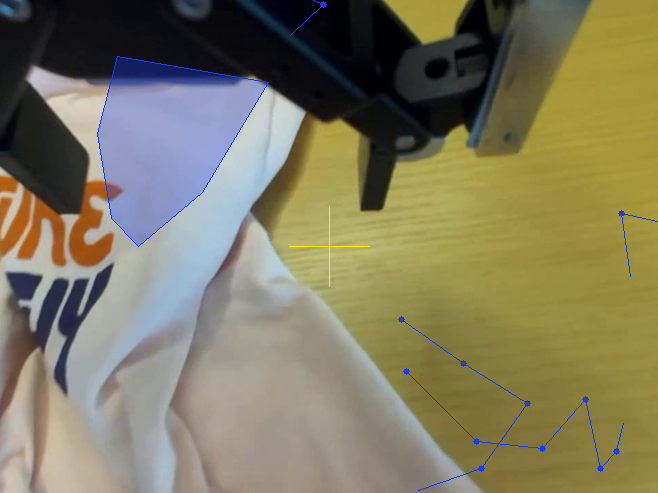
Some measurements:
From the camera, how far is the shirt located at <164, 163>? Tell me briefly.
Roughly 10 inches from the viewpoint.
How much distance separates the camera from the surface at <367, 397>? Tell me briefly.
8 inches from the camera.
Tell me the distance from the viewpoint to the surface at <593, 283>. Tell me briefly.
Roughly 9 inches from the viewpoint.
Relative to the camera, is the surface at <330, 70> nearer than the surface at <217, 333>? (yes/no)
Yes.
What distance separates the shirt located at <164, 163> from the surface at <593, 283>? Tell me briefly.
~8 inches
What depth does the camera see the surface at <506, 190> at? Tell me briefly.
Somewhere near 10 inches.
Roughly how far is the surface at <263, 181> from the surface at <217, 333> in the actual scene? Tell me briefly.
It comes to 3 inches.
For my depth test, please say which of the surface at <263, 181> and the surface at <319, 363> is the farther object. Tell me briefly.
The farther one is the surface at <263, 181>.
